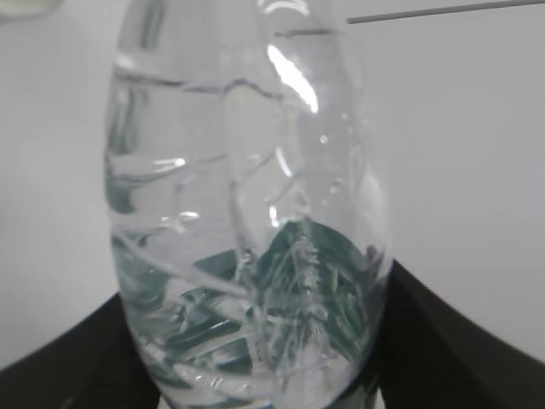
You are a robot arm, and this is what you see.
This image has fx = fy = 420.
Q1. What's the camera's distance to the spot at pixel (489, 386)? Reply in plain English.
A1. 6.2 centimeters or so.

Q2. how far is the spot at pixel (497, 377) from the spot at pixel (67, 388) in real life
Reply in plain English.
A2. Straight line: 6.4 centimeters.

Q3. Need to know if the spot at pixel (65, 340) is further from the camera than the spot at pixel (18, 104). True or false?
A3. False

Q4. If I'm looking through this camera, how far away is the spot at pixel (497, 377)? Reply in plain English.
A4. Close to 6.5 centimeters.

Q5. Is the spot at pixel (67, 388) nearer the camera than the spot at pixel (75, 284), or is it the reverse? Reply in plain English.
A5. The spot at pixel (67, 388) sits closer.

Q6. What distance separates the spot at pixel (34, 120) from the camera? Reply in plain English.
A6. 25.8 centimeters.

